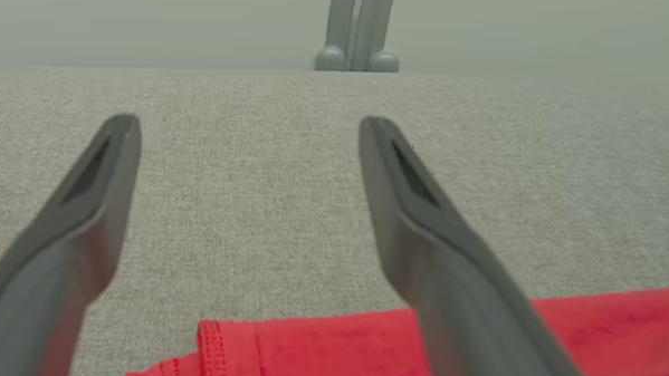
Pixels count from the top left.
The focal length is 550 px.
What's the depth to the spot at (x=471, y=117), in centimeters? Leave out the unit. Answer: 36.7
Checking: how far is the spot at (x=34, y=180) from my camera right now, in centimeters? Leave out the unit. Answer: 26.2
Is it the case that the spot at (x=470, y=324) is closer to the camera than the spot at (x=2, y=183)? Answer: yep
